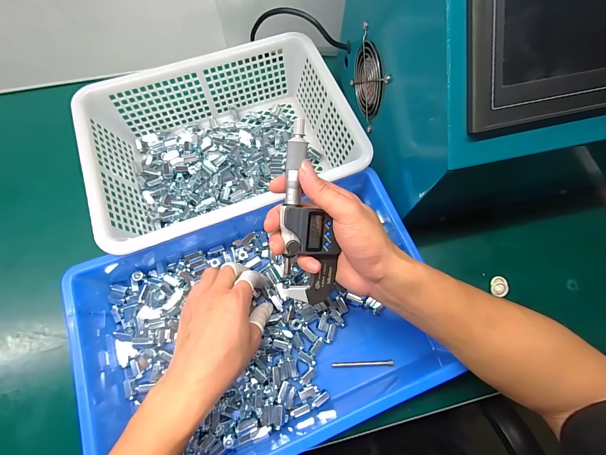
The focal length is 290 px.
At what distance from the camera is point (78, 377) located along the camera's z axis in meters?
0.267

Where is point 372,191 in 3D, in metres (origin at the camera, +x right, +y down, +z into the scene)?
(0.086, -0.044, 0.355)

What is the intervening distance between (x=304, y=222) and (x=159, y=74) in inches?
11.78

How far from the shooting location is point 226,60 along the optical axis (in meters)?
0.390

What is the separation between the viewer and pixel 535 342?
23.5 cm

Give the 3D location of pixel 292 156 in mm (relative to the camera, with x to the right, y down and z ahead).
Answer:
(-9, -62, 249)

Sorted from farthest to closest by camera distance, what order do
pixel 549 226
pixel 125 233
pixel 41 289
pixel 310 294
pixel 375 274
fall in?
pixel 549 226 → pixel 41 289 → pixel 125 233 → pixel 310 294 → pixel 375 274

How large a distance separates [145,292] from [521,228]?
19.53 inches

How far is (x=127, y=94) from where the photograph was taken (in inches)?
14.74

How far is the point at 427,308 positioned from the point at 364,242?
8.0cm

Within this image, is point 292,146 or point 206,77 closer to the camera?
point 292,146

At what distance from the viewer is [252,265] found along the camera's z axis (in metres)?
0.361

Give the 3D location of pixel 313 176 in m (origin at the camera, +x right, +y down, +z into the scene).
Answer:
(0.009, -0.042, 0.236)

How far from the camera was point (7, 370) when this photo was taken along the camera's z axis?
32.3 cm

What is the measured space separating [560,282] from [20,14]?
2.520 feet

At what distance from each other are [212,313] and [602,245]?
0.515 metres

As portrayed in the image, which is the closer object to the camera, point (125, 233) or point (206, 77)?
point (125, 233)

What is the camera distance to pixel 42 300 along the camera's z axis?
351 millimetres

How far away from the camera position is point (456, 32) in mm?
209

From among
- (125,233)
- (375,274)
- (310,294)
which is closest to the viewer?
(375,274)

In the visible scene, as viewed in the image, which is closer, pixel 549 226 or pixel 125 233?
pixel 125 233

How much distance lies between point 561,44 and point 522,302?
285 millimetres

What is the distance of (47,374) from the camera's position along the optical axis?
322mm
